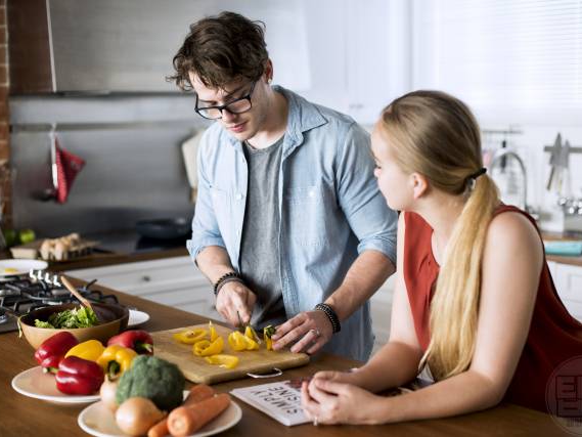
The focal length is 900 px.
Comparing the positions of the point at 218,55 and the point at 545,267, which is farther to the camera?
the point at 218,55

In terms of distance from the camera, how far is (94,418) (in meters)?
1.70

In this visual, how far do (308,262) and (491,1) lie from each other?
2.52 meters

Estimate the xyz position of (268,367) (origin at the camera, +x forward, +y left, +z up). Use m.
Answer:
(2.08, 0.05, -0.34)

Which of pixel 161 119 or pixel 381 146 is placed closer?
pixel 381 146

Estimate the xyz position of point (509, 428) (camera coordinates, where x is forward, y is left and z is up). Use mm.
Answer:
(1680, -408, -391)

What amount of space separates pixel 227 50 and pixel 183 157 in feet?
9.07

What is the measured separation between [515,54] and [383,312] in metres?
1.46

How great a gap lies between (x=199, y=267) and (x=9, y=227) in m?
2.03

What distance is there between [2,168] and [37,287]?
5.13 ft

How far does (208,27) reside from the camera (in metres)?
2.39

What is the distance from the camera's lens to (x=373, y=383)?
191 centimetres

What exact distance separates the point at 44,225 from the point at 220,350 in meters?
2.67

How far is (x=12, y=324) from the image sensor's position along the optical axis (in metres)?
2.61

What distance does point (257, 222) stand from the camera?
2737mm

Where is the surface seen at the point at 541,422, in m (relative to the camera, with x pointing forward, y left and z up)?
(1.71, -0.48, -0.39)

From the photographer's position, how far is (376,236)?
2591mm

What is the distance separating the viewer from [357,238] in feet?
9.09

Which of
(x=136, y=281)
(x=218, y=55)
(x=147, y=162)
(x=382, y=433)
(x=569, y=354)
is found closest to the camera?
(x=382, y=433)

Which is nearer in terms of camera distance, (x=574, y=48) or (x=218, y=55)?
(x=218, y=55)

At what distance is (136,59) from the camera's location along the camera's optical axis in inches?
172

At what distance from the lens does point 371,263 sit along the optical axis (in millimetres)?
2533

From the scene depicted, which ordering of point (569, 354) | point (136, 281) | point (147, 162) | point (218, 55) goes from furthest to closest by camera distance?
point (147, 162)
point (136, 281)
point (218, 55)
point (569, 354)
